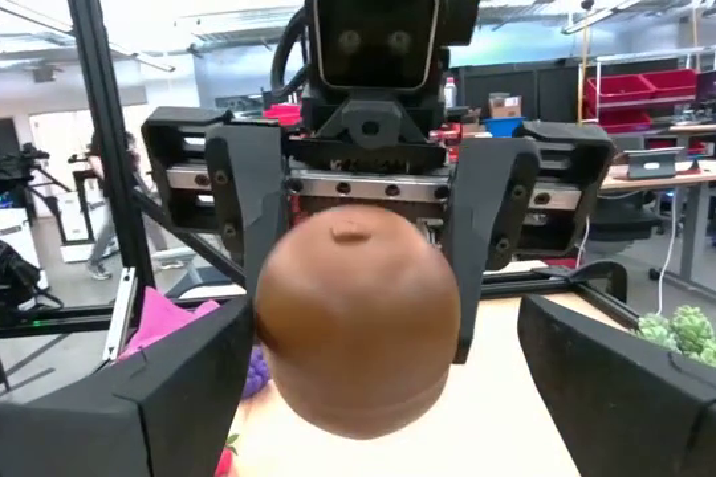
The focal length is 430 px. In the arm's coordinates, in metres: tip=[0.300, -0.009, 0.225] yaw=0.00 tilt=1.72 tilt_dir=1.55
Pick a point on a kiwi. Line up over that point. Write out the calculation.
Kiwi: pixel (354, 326)
Spot straight below the gripper: (384, 314)
Gap right in the image: about -0.007 m
Gap up in the image: about -0.018 m
Image right, in the arm's axes = (cos(yaw), sin(yaw)) = (cos(0.00), sin(0.00)) = (1.000, 0.000)
Image up, in the arm's axes = (-sin(yaw), cos(yaw)) = (0.000, 1.000)
Move = gap right * image right + gap up * image up = -0.007 * (1.000, 0.000) + (-0.018) * (0.000, 1.000) = (-0.007, -0.018) m
Target = tip + move = (0.300, -0.009) + (-0.007, -0.018) = (0.293, -0.027) m
Distance to move = sqrt((-0.007)^2 + (-0.018)^2) = 0.019 m
Lined up to begin with (within 0.02 m)? 0.019 < 0.02, so yes
